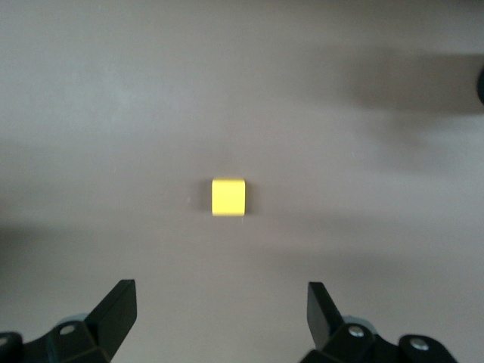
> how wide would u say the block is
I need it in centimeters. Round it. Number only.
5
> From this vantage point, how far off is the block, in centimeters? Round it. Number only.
44
